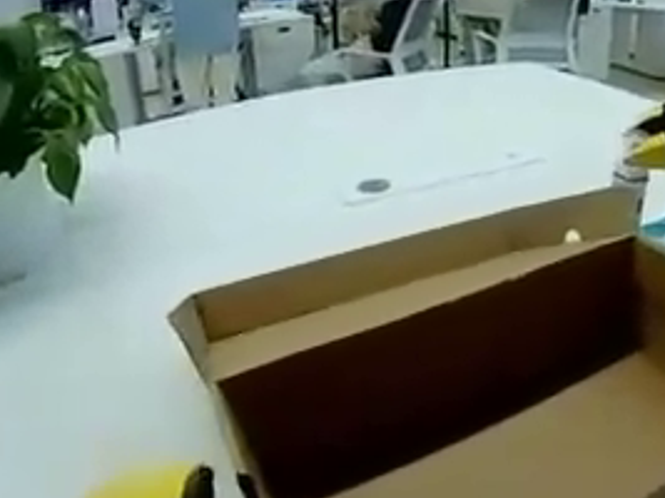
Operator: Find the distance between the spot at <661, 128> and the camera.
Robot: around 39.5 cm
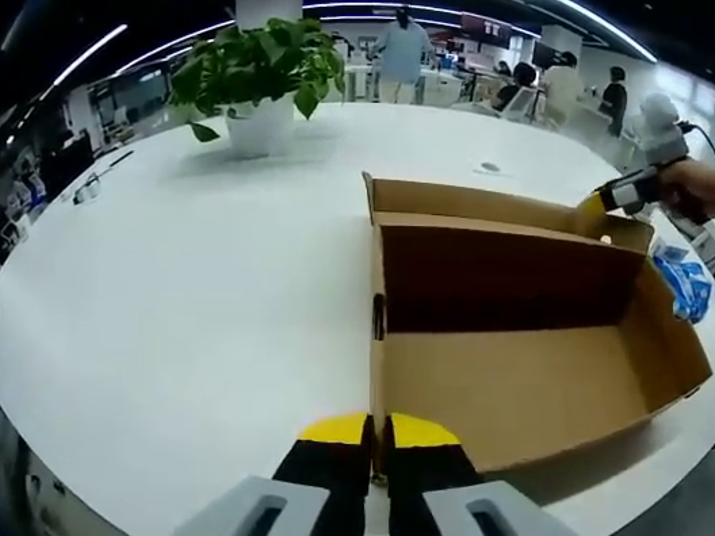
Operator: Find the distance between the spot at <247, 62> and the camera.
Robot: around 35.5 cm
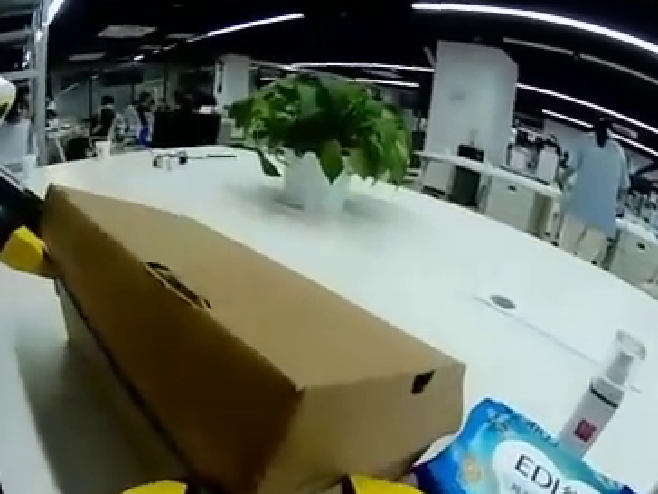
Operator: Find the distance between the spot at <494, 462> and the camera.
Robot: around 19.6 cm
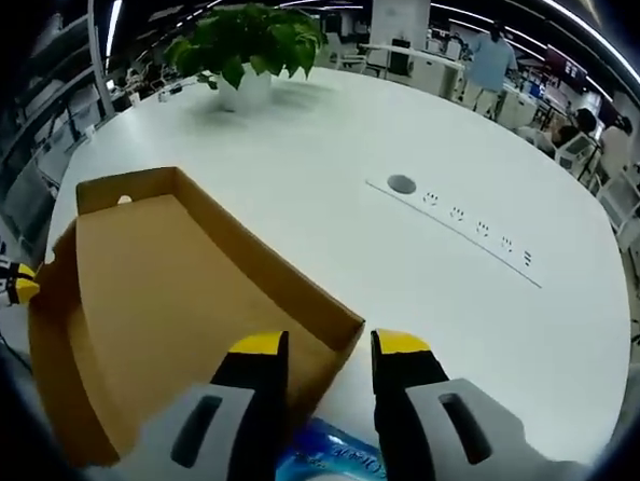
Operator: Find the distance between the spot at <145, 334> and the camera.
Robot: around 11.5 cm
